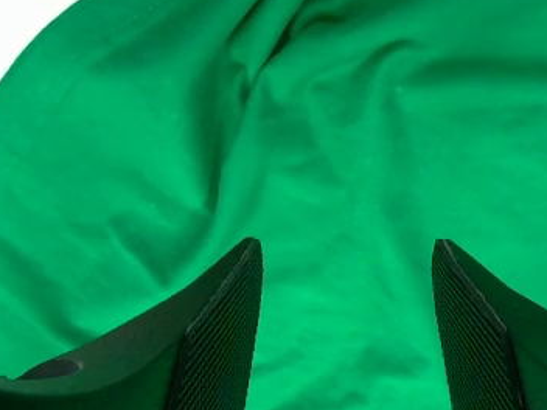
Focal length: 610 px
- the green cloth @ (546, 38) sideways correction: 7.3 cm to the right
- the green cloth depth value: 22.3 cm
